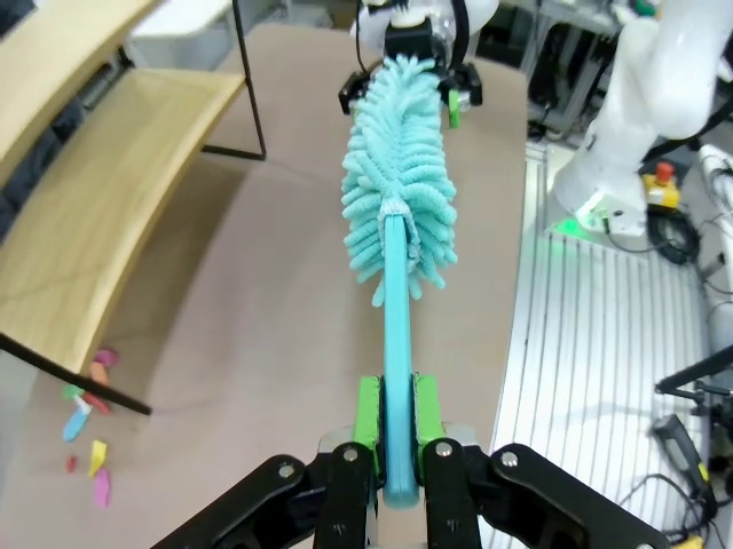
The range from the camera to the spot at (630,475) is 55 centimetres.
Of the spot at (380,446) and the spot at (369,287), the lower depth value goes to the spot at (380,446).
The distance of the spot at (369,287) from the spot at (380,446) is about 40 centimetres.
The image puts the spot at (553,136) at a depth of 187 centimetres.
